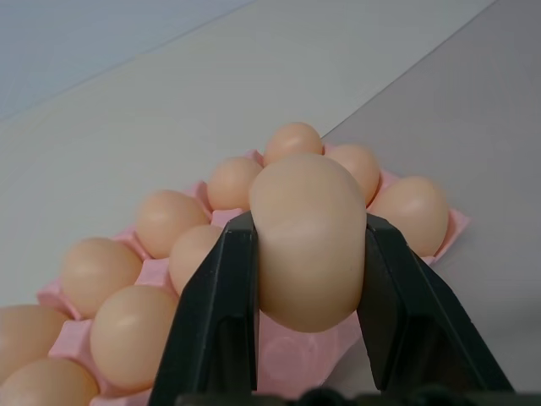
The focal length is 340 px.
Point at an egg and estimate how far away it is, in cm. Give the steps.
Pixel: (412, 203)
Endpoints: (390, 187), (444, 235)
Span in the image = sqrt((444 - 390)^2 + (235 - 187)^2) = 72 px
Real span ≈ 3.5 cm
Distance = focal length * real span / span in the image = 340 * 3.5 / 72 = 16.5 cm
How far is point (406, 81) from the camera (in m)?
0.32
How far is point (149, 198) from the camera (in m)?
0.20
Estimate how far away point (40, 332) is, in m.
0.15
